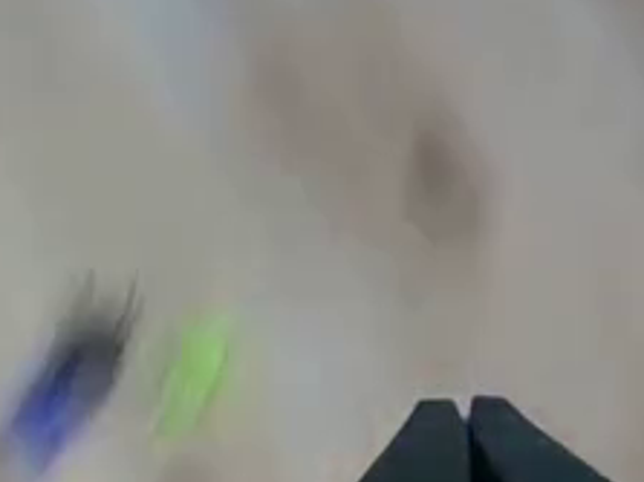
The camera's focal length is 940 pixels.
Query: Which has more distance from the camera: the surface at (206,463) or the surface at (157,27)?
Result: The surface at (157,27)
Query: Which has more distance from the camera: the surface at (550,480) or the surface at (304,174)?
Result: The surface at (304,174)
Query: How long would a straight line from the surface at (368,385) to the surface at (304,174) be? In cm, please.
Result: Approximately 6.4 centimeters
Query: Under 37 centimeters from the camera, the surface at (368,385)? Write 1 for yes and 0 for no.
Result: 1
